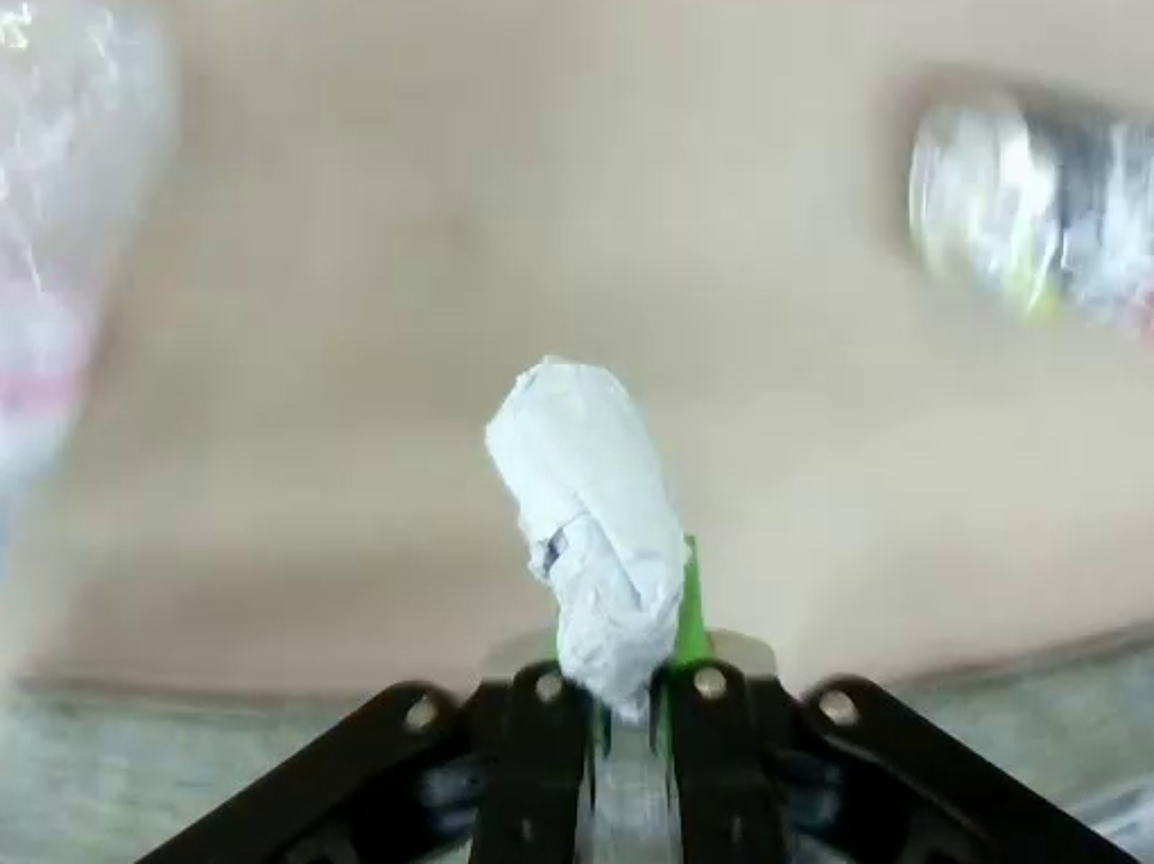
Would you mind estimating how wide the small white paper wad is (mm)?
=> approx. 23 mm
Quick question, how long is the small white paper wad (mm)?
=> approx. 51 mm
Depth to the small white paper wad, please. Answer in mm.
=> approx. 118 mm
